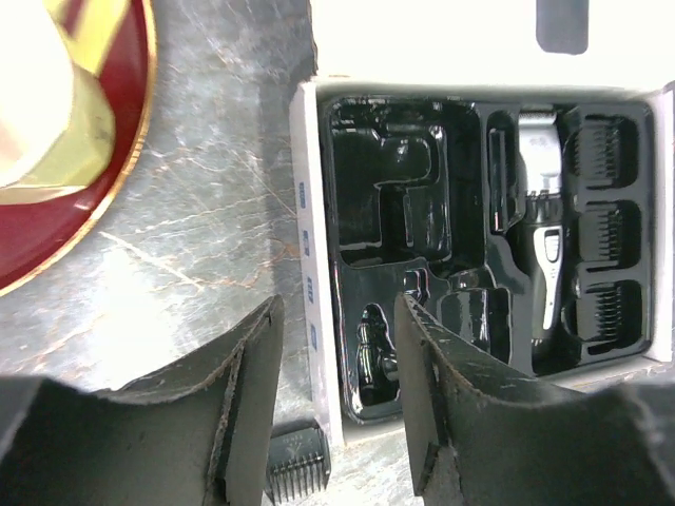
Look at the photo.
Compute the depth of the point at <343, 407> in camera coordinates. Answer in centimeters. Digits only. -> 24.4
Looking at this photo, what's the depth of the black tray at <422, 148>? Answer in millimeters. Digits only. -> 283
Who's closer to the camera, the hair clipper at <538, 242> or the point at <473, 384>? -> point at <473, 384>
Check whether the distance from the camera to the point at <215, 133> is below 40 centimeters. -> yes
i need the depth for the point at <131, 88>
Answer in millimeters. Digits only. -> 232
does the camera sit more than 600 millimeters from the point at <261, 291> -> no
